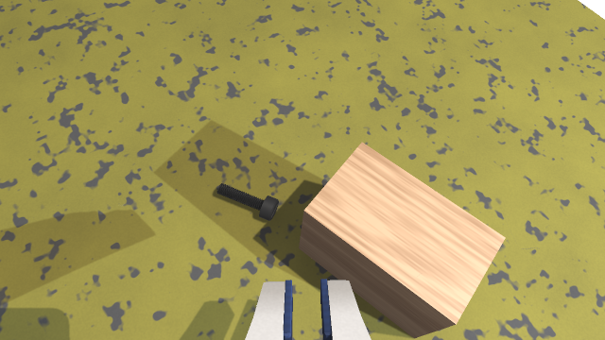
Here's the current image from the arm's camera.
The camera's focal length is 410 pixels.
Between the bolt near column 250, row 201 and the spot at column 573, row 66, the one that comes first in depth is the bolt near column 250, row 201.
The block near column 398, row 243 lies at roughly 128 mm from the camera.
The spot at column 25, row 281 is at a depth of 157 mm.
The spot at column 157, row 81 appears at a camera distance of 203 mm.
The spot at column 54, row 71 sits 203 mm from the camera.
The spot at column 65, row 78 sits 201 mm from the camera.
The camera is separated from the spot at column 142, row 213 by 171 mm.
